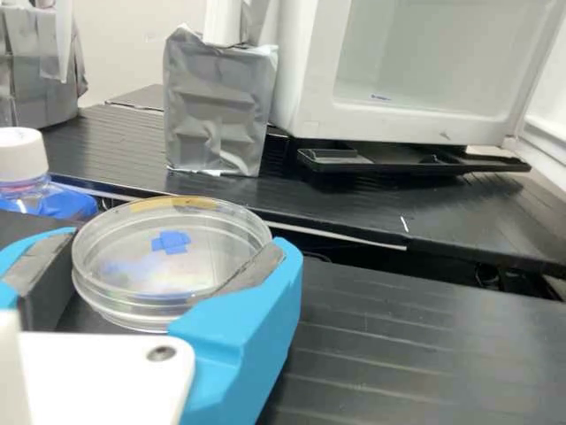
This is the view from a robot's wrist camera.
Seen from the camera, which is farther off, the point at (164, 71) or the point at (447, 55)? the point at (447, 55)
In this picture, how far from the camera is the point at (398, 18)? ~23.7 inches
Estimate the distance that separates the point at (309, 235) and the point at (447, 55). ~14.8 inches
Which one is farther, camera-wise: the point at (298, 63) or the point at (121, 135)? the point at (121, 135)
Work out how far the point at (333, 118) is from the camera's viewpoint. ~14.9 inches
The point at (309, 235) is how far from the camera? ~12.6 inches
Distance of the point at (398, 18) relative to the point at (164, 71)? ~16.8 inches
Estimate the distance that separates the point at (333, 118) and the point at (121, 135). ~9.9 inches
